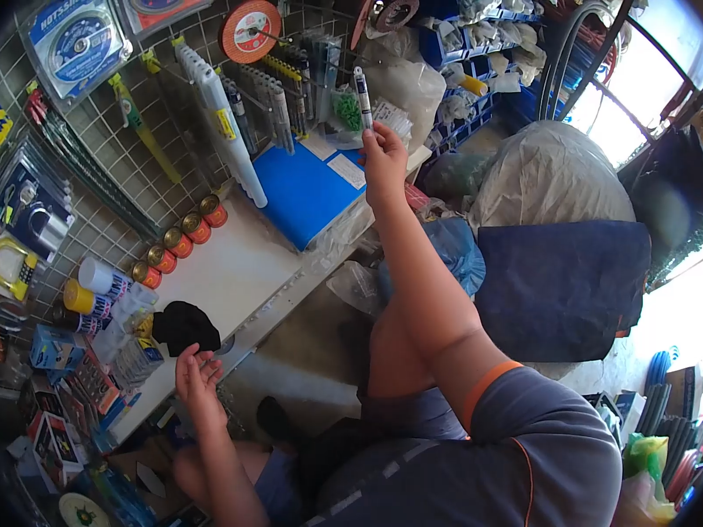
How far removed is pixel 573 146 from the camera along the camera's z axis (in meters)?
0.581

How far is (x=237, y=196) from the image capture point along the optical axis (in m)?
0.626

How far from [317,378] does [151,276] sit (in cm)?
57.4

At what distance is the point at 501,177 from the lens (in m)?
0.742

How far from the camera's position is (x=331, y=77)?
48.3cm

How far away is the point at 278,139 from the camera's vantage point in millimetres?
490

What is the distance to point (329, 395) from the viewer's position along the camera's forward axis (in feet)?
2.571

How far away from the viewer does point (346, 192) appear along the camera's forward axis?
1.919 ft

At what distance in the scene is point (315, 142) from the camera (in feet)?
1.977

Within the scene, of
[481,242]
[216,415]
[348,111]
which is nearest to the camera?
[216,415]

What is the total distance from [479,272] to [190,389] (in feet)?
2.330

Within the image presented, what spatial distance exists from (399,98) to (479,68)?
1.684ft

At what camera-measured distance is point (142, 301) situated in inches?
18.40

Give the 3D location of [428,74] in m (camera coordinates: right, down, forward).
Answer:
(0.179, -0.435, 0.494)

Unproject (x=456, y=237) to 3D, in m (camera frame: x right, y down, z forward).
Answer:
(0.284, -0.069, 0.695)

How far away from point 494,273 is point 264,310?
71.3cm

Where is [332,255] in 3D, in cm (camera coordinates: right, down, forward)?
(-4.3, -1.8, 59.8)

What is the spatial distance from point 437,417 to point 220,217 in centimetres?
61.8

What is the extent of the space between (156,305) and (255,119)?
492mm

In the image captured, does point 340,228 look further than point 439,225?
No

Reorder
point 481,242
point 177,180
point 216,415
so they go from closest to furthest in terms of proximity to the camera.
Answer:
1. point 216,415
2. point 177,180
3. point 481,242
